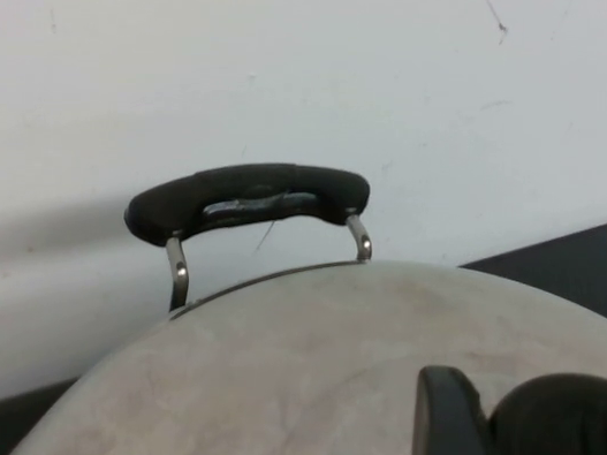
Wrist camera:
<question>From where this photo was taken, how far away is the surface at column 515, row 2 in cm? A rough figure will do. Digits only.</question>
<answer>37</answer>
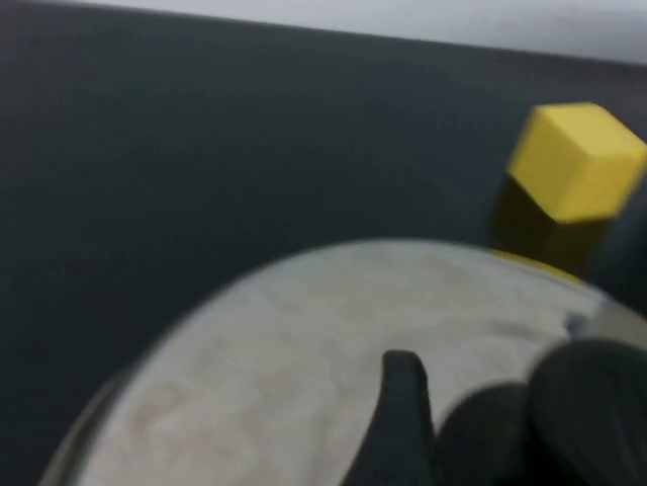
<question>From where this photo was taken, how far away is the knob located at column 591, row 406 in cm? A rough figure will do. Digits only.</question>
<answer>11</answer>
